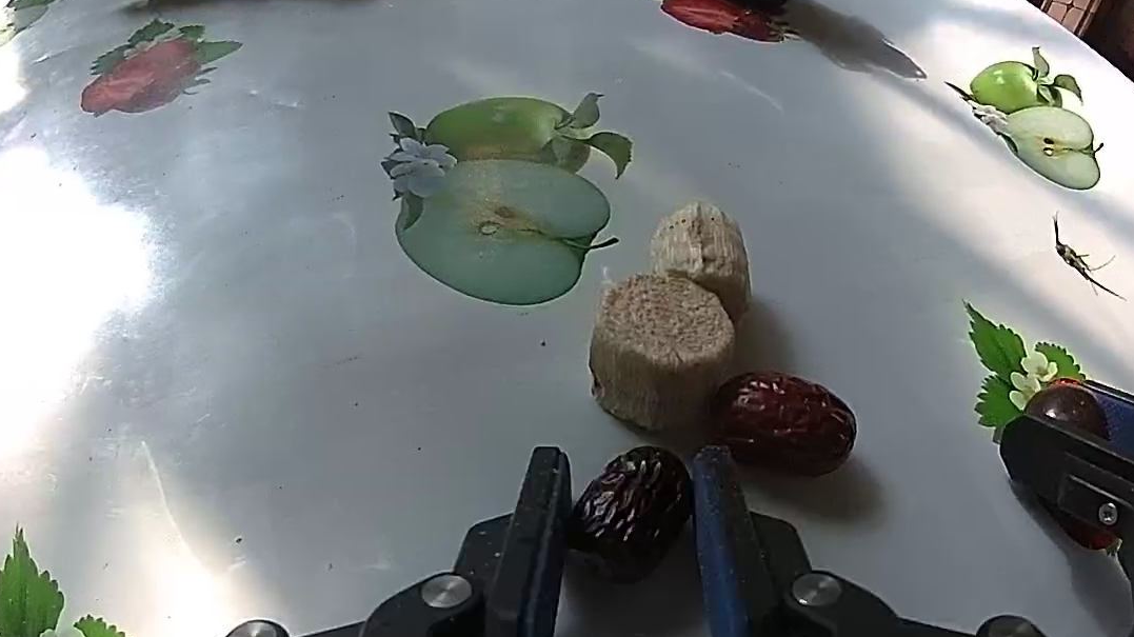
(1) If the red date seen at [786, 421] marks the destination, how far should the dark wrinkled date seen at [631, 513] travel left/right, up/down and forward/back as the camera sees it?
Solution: right by 3.2 centimeters, up by 1.4 centimeters, forward by 1.5 centimeters
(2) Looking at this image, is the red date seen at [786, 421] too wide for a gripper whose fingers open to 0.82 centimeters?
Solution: yep
